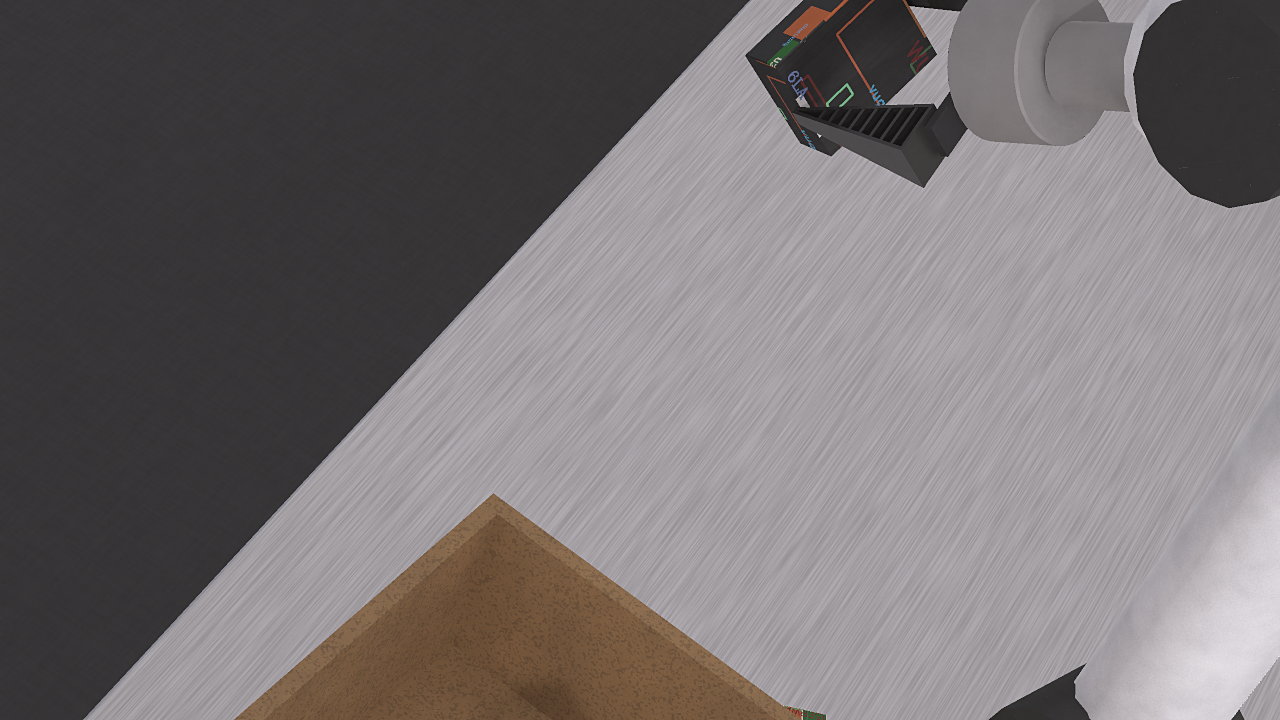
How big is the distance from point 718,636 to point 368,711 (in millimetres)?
240

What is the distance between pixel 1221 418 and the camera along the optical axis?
2.080 metres

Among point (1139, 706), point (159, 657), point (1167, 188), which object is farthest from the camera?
point (1167, 188)

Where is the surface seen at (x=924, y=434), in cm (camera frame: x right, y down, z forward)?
(19.0, 5.0, 198.4)

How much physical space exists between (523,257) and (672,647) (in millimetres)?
436

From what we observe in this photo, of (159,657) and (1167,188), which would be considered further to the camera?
(1167,188)

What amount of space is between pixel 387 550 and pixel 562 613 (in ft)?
0.517

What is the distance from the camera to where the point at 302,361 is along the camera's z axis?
9.866 ft

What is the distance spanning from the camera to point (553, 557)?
165.2 cm

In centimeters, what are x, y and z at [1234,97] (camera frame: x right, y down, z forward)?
(27.7, -12.2, 138.8)

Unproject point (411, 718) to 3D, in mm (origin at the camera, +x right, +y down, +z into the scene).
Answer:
(-130, 204, 1695)

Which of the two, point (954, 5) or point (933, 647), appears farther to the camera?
point (933, 647)

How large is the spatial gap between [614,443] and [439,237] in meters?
1.320

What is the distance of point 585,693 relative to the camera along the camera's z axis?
1.694m

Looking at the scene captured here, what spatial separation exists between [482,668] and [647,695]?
0.390 ft

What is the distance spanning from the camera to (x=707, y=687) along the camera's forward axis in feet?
5.358

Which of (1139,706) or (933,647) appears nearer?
(1139,706)

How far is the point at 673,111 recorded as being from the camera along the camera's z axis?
2145 millimetres

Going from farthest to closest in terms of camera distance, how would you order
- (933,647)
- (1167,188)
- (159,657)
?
(1167,188), (933,647), (159,657)

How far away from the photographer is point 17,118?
10.284 feet

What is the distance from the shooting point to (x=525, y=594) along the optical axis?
168.1 centimetres

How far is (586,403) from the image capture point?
1.915 meters

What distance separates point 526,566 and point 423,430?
0.706 feet
